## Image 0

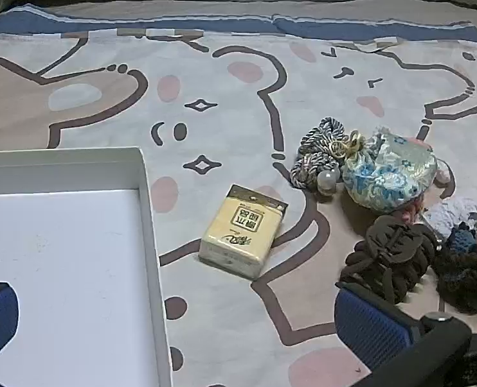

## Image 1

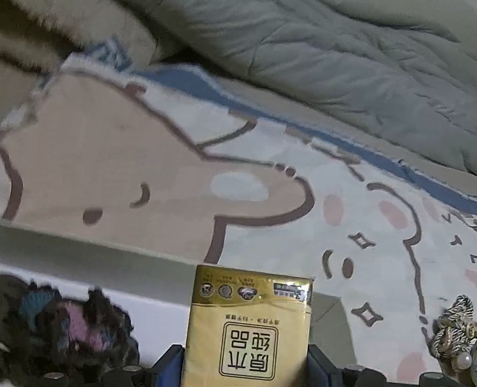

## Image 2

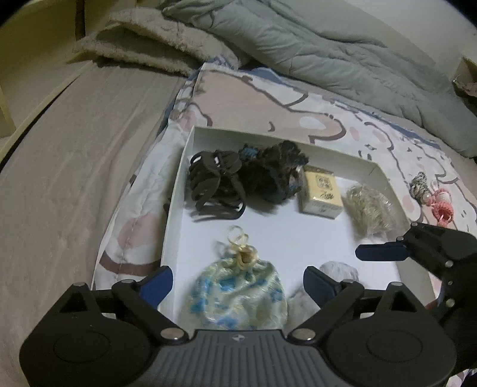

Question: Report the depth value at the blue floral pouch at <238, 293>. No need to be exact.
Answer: 16 centimetres.

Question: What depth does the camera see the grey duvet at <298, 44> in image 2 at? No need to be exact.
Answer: 53 centimetres.

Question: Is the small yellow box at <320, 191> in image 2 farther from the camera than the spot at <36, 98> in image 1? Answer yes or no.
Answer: No.

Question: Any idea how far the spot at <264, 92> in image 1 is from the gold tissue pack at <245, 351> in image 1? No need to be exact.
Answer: 57 centimetres.

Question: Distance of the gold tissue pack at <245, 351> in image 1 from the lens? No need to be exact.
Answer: 12 centimetres.

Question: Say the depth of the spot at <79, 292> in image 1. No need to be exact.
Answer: 24 centimetres.

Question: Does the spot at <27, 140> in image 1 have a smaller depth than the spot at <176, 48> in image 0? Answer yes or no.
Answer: Yes.

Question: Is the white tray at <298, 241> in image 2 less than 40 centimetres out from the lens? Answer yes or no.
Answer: Yes.

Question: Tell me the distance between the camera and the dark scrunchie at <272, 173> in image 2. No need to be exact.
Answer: 25 centimetres.

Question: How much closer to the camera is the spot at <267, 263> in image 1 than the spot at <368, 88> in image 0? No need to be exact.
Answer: 29 centimetres.

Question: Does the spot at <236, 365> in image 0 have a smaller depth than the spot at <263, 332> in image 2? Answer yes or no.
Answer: No.

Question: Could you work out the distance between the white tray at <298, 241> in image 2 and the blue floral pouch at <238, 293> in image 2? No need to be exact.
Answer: 12 centimetres.

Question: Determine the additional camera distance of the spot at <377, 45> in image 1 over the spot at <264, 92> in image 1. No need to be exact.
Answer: 19 centimetres.

